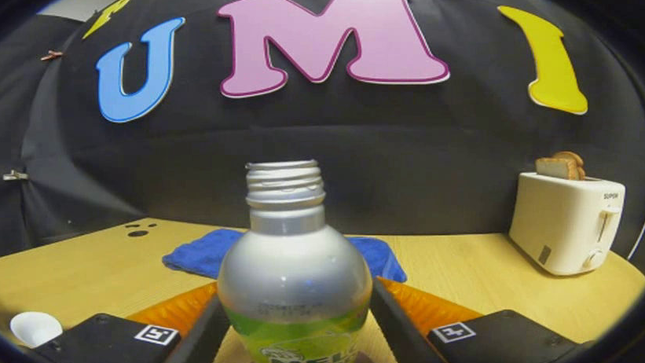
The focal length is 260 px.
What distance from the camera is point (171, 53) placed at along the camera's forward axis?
369 mm

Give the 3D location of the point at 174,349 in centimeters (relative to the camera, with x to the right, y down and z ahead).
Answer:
(-5.6, 7.3, 6.1)

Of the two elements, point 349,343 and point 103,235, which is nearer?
point 349,343

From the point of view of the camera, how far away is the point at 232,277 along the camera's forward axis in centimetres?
9.0

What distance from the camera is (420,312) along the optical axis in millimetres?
100

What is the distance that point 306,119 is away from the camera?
1.306 feet

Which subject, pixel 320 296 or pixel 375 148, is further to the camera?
pixel 375 148

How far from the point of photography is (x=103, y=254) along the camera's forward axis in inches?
13.53

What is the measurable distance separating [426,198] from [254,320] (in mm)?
397

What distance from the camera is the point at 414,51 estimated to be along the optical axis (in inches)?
13.08

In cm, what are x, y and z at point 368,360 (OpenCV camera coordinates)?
(4.5, 17.7, 16.1)

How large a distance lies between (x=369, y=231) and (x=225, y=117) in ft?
1.193

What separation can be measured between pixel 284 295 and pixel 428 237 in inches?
16.89

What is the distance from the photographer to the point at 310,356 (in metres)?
0.088

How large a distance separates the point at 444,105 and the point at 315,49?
0.765 ft

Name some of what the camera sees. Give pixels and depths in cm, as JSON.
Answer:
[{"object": "bottle", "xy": [294, 296], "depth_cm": 8.2}]

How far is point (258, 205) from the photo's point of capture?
3.58 inches

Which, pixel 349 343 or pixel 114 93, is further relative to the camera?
pixel 114 93
